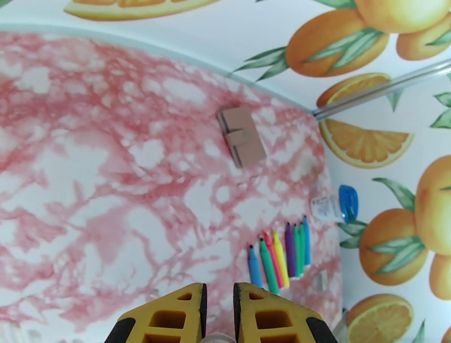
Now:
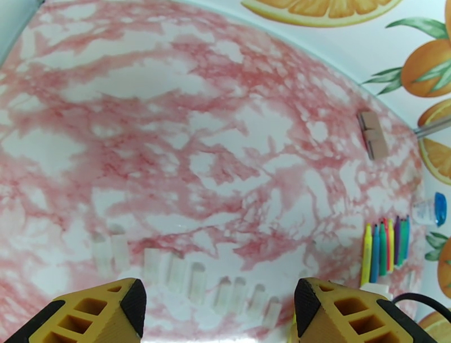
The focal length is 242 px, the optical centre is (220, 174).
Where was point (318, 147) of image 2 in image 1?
[147, 176]
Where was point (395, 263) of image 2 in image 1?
[291, 276]
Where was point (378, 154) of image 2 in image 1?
[248, 159]
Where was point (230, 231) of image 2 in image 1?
[50, 298]
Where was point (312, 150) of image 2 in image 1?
[137, 182]
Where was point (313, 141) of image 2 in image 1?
[139, 170]
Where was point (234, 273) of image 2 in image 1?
[69, 336]
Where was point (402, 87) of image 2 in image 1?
[290, 69]
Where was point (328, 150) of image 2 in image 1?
[165, 174]
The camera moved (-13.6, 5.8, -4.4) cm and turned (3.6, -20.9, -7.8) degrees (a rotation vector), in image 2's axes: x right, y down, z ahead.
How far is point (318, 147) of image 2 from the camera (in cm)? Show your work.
Same point in image 1: (147, 176)
Lens distortion: too large to triangulate
Depth by eye ≈ 35.3 cm
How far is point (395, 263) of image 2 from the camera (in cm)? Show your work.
Same point in image 1: (291, 276)
Lens distortion: too large to triangulate
Depth by eye ≈ 40.0 cm
